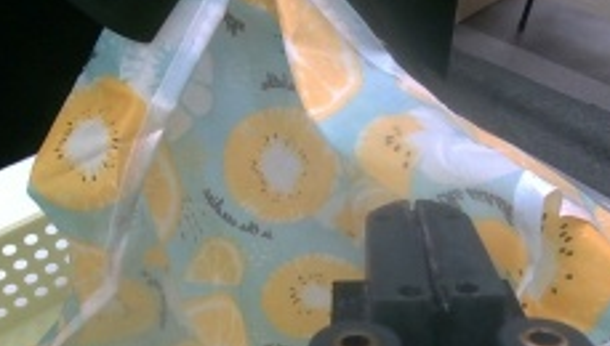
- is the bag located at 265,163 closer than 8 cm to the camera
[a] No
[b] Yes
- [a] No
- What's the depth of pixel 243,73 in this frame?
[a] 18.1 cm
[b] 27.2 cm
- [a] 18.1 cm
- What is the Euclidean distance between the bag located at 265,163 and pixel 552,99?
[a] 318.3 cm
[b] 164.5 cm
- [b] 164.5 cm
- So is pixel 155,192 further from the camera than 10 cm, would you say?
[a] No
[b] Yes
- [b] Yes
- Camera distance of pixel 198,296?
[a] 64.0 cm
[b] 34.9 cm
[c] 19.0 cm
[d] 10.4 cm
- [c] 19.0 cm
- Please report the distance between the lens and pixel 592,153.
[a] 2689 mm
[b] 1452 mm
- [b] 1452 mm
